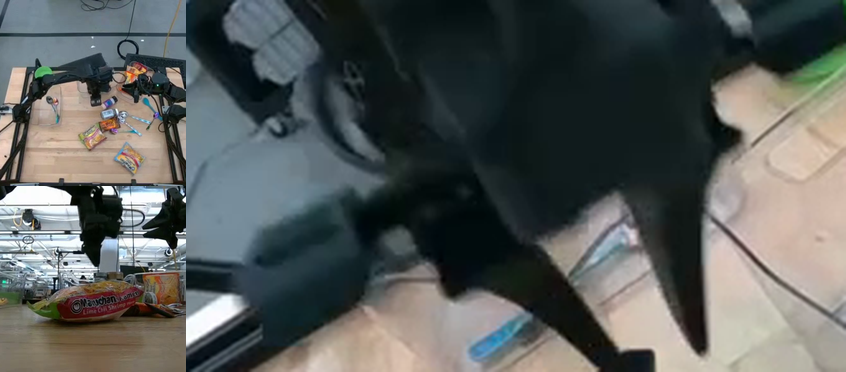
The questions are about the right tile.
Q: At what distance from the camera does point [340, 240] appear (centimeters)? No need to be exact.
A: Roughly 22 cm
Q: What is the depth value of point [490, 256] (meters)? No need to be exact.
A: Roughly 0.23 m
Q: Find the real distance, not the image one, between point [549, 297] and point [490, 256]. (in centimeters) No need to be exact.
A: Roughly 3 cm
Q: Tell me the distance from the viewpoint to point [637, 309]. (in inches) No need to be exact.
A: Roughly 20 in
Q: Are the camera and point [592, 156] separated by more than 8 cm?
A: Yes
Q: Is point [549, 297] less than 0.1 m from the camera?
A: No
